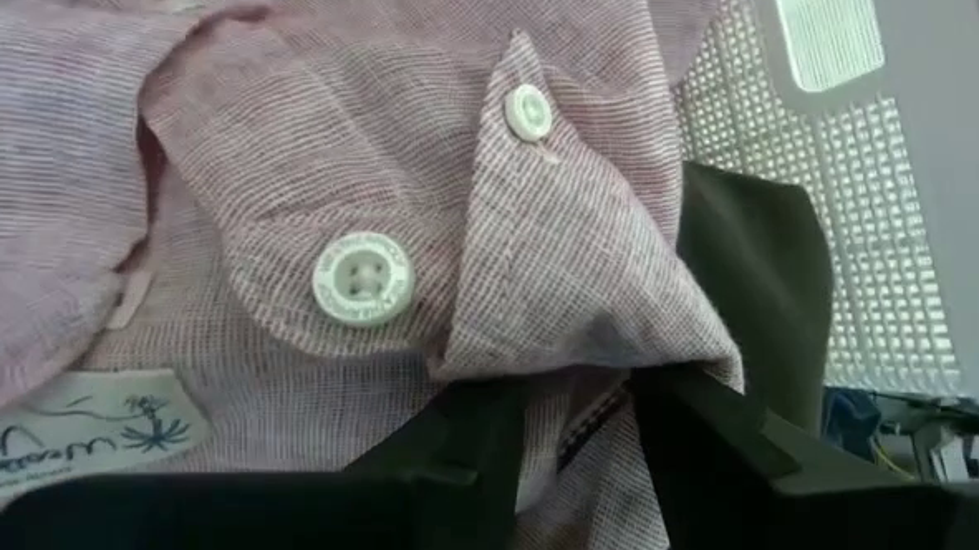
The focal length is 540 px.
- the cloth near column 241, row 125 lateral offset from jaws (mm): left 55
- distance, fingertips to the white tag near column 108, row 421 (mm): 84
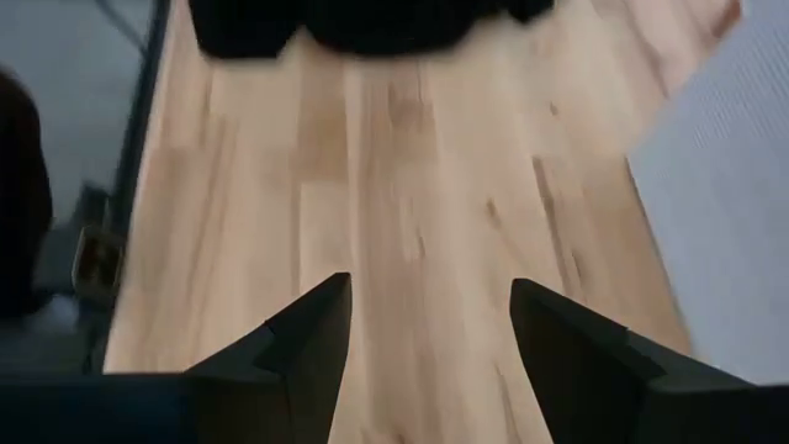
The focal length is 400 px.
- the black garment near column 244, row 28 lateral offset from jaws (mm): left 170
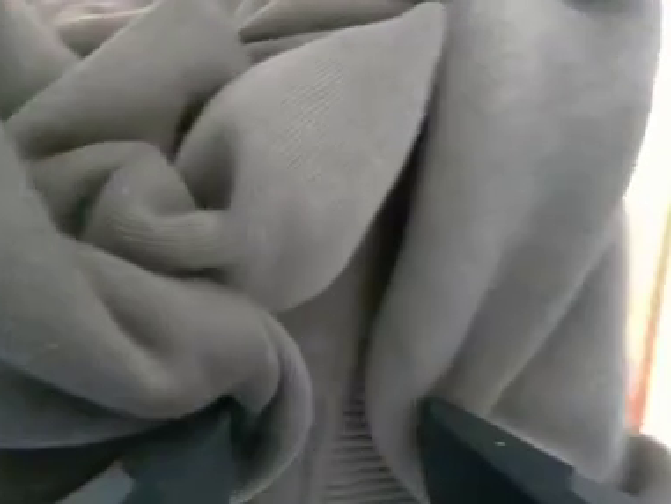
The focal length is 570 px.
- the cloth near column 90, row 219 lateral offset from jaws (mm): left 39
